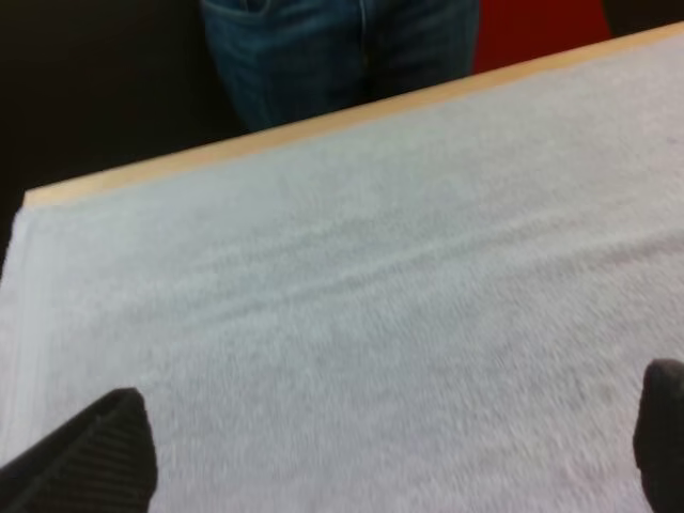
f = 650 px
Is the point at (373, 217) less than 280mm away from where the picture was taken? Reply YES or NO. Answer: NO.
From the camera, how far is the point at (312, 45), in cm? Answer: 76.6cm.
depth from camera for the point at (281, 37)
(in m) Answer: 0.757m.
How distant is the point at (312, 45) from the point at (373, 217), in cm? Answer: 27.9cm.
